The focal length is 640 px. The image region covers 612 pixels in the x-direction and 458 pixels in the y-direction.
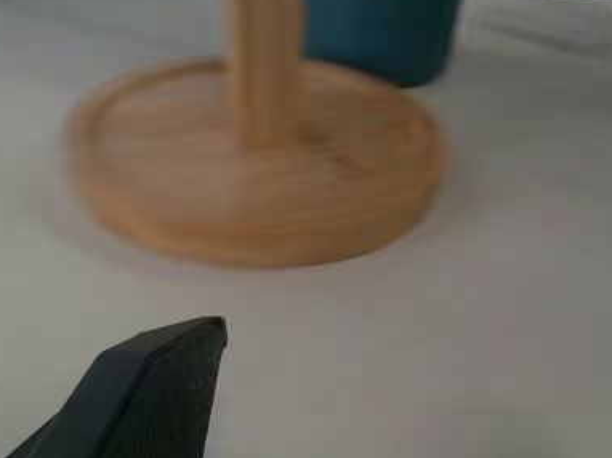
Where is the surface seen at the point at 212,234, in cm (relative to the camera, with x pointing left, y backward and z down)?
(2.6, -18.8, 0.2)

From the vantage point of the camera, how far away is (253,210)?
0.200m

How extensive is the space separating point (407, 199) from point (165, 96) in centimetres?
10.3

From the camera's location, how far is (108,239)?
0.205 meters

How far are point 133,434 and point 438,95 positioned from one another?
26.1cm

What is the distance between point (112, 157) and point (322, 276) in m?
0.080

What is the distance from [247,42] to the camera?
0.202m

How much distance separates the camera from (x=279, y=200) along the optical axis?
205 millimetres

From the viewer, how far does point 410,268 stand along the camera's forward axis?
201 millimetres

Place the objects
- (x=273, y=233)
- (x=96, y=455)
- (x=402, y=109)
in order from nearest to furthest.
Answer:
(x=96, y=455)
(x=273, y=233)
(x=402, y=109)

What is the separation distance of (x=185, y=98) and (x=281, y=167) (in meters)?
0.056

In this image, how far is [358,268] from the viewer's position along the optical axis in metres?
0.198

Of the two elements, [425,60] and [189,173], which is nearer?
[189,173]

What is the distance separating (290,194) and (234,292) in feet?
0.127

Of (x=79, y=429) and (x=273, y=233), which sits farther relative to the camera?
(x=273, y=233)

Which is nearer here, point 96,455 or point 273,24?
point 96,455

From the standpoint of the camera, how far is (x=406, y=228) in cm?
21.1

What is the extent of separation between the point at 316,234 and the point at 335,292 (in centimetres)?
1.8

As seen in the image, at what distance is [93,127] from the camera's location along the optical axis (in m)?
0.228

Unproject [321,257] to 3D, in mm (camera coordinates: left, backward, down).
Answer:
(-5, -194, 9)

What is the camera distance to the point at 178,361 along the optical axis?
0.084 metres

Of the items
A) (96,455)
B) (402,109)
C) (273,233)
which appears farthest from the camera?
(402,109)

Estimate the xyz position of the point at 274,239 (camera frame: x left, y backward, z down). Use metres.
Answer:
(0.009, -0.189, 0.003)
